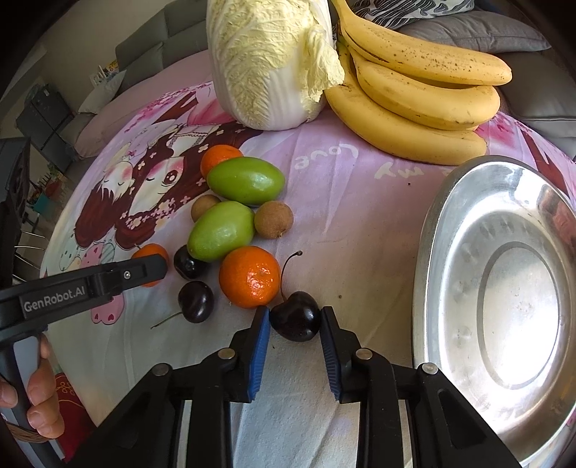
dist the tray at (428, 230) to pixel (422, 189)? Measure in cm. 6.6
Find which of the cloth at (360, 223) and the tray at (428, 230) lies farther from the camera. cloth
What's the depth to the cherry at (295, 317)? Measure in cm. 11.2
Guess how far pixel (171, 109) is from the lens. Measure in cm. 30.4
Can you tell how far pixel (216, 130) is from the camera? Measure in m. 0.229
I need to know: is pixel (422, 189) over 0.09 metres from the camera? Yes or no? Yes
